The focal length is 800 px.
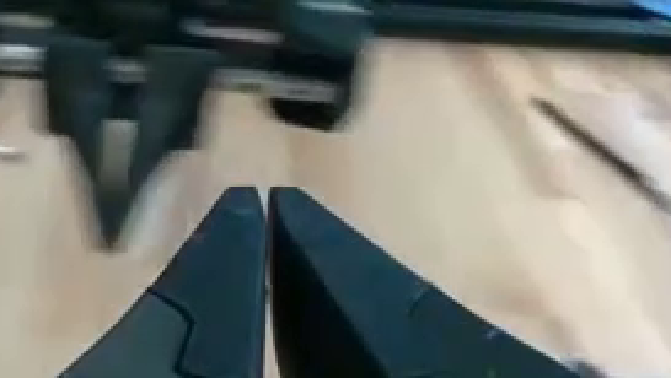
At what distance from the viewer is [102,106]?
28.7cm

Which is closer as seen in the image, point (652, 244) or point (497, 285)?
point (497, 285)

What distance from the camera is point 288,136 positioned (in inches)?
20.32

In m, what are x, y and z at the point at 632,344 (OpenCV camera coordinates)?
(0.138, 0.072, 0.419)

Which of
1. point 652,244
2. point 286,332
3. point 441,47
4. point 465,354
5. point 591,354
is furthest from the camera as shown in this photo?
point 441,47

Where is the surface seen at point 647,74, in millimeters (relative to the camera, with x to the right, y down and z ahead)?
(239, -91, 664)

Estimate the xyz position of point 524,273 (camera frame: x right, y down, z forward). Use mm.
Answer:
(96, 43, 448)

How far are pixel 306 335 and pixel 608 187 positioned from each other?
470 millimetres

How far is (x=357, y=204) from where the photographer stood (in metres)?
0.471

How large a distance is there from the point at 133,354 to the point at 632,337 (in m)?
0.396

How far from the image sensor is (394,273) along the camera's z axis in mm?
82

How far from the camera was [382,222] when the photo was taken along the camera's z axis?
46.2cm

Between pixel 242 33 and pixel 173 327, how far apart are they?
252 millimetres

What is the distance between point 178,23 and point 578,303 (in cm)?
25.4

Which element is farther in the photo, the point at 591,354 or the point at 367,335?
the point at 591,354

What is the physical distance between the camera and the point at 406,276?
0.269 feet

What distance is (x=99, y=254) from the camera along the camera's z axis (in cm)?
40.2

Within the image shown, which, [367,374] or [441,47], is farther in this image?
[441,47]

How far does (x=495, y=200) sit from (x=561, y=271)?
61mm

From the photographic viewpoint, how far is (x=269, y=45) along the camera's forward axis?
1.019 feet

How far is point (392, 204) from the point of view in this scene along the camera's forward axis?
476 mm

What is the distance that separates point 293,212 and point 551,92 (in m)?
0.550

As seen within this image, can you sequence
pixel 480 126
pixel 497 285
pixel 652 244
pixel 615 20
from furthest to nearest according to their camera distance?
pixel 615 20, pixel 480 126, pixel 652 244, pixel 497 285
